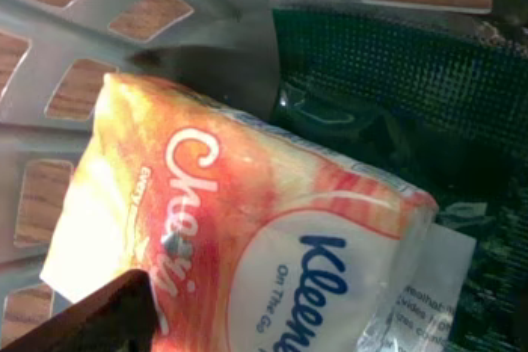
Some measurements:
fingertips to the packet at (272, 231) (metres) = 0.022
